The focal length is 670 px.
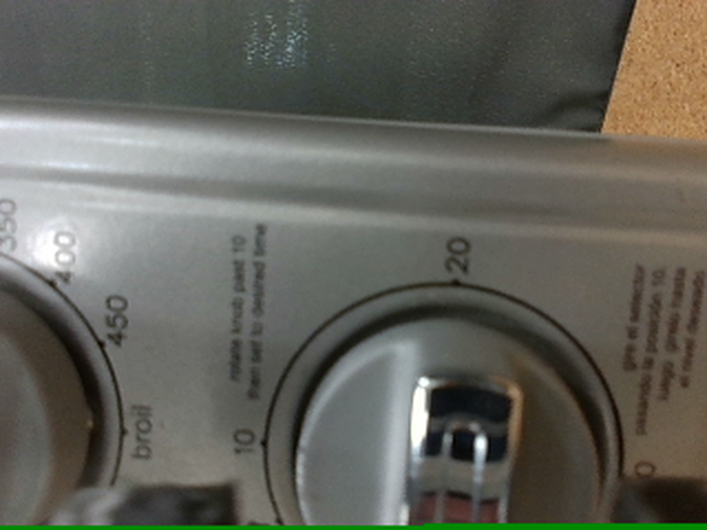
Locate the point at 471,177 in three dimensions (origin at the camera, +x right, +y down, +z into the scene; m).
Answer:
(0.012, -0.010, 0.077)

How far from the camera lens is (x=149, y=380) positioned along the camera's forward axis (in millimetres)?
83

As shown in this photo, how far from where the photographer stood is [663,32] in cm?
26.6

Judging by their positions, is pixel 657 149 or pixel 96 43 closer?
pixel 657 149

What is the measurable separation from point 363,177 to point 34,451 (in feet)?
0.16

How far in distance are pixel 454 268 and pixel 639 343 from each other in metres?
0.02

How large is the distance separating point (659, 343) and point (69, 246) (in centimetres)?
7.0

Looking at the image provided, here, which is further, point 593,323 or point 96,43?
point 96,43

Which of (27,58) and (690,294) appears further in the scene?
(27,58)

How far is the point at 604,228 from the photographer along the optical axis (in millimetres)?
77

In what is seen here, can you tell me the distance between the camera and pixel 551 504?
0.254 feet

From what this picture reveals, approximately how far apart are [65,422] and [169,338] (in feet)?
0.05

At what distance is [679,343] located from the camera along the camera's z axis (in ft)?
0.26

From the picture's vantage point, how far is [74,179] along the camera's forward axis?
3.16 inches

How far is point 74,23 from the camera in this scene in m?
0.33

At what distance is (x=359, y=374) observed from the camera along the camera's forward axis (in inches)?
3.08

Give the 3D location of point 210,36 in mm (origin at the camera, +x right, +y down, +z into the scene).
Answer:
(-74, -110, 329)

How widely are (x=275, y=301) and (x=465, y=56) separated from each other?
0.27 m

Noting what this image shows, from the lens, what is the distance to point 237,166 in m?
0.08

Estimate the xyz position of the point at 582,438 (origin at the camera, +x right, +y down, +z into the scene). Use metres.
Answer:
(0.025, 0.020, 0.078)

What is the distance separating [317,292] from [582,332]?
0.103 ft
